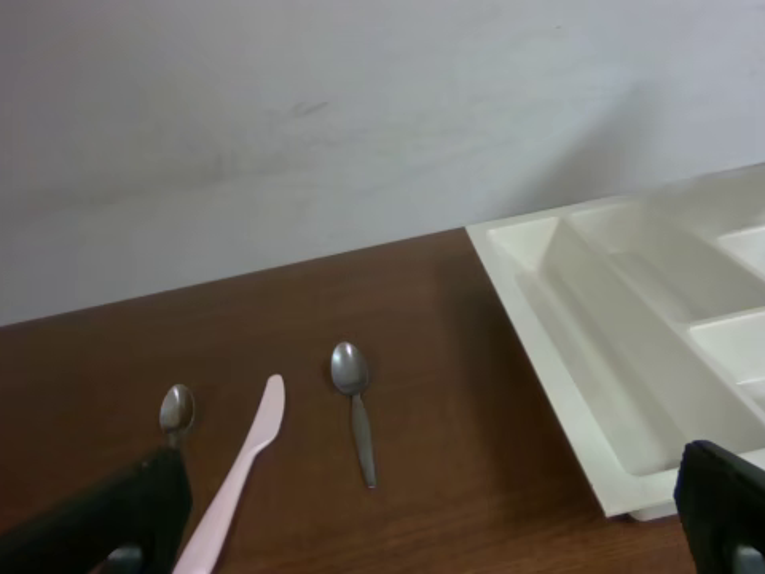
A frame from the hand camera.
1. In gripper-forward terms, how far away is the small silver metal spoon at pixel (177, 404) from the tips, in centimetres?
about 25 cm
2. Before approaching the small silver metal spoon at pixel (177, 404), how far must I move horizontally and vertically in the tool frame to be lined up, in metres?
left 0.20 m / down 0.18 m
